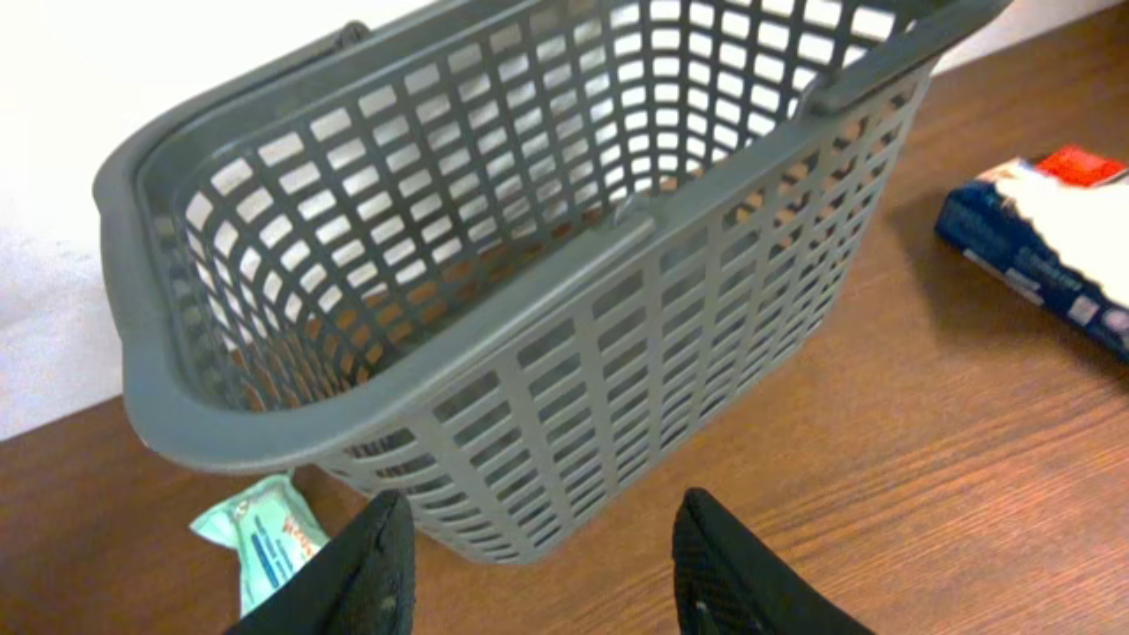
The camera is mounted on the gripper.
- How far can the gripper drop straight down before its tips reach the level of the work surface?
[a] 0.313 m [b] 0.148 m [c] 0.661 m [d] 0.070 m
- [a] 0.313 m
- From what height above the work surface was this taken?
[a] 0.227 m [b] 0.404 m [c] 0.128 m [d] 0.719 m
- [b] 0.404 m
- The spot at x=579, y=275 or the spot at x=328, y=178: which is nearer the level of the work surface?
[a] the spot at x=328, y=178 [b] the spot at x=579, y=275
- [a] the spot at x=328, y=178
